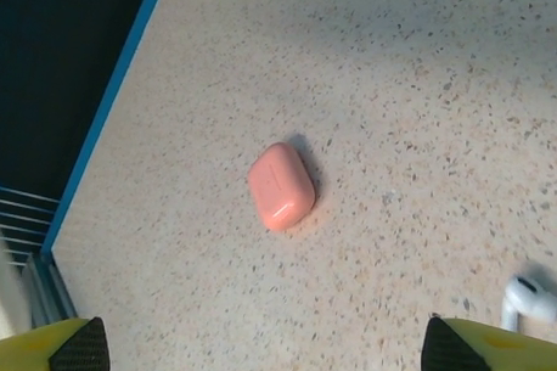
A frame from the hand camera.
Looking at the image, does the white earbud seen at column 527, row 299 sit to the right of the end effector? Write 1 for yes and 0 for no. 1
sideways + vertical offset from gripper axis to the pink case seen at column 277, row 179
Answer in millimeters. To line the gripper up with the pink case seen at column 277, row 179 in its own frame, it should move 11 millimeters to the right and 77 millimeters down.
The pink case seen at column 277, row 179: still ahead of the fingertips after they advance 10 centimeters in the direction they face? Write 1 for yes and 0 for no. 1
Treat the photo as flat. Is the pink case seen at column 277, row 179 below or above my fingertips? The pink case seen at column 277, row 179 appears above the fingertips in the photo.
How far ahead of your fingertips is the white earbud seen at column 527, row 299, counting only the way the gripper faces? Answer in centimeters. About 8.4 centimeters.
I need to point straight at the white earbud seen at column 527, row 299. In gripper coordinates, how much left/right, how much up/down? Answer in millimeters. Move the gripper 110 millimeters to the right and 65 millimeters down.
